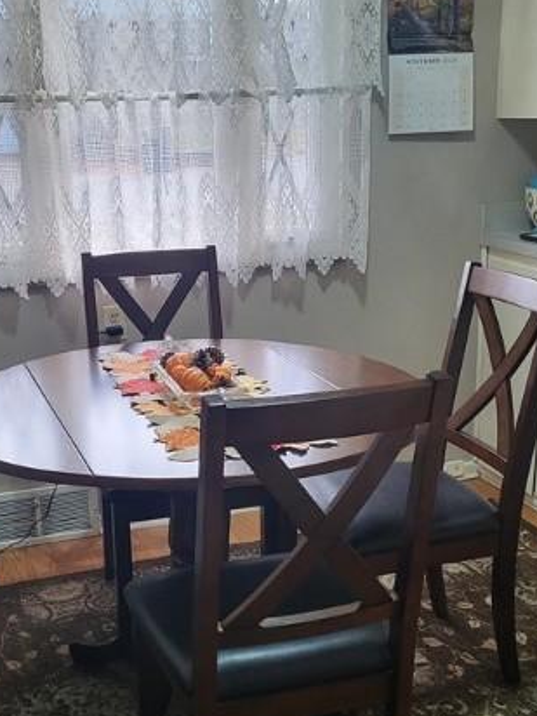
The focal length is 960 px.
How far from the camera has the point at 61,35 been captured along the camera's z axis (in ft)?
9.28

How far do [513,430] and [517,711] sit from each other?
0.66m

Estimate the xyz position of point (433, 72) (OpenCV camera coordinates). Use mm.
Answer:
(549, -950, 3328)

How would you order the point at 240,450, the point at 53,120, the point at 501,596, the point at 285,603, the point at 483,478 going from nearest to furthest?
the point at 240,450 → the point at 285,603 → the point at 501,596 → the point at 53,120 → the point at 483,478

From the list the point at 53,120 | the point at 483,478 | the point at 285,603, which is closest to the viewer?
the point at 285,603

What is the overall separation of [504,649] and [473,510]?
375 mm

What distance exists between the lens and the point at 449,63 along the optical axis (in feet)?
11.0

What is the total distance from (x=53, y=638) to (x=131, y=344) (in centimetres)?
83

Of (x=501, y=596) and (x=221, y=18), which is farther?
(x=221, y=18)

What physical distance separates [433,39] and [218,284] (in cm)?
113

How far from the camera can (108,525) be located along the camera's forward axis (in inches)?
105

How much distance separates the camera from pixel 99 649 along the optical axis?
238 cm

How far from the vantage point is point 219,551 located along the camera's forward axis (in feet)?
4.80

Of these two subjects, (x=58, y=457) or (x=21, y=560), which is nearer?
(x=58, y=457)

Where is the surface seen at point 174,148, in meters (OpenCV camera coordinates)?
(-0.29, -0.64, 3.03)

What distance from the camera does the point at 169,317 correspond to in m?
2.87

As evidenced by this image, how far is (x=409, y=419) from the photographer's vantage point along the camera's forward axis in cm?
149

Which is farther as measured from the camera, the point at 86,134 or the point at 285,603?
the point at 86,134

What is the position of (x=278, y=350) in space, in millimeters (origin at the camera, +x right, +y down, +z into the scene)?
(27, -18, 2580)

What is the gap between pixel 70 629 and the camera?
2570mm

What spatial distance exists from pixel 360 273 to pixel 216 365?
4.17 feet

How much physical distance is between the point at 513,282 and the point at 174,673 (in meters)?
1.30

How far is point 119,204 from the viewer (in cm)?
298
